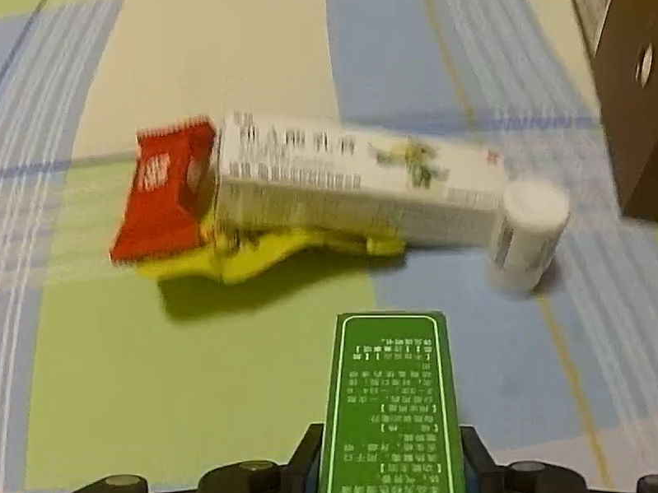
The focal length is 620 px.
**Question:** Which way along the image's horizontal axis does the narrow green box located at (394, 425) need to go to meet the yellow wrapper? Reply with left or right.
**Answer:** left

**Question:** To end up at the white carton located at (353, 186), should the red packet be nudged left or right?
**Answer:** right

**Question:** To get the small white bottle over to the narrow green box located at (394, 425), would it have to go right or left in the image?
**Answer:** left

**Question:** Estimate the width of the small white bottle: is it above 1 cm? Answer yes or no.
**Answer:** yes

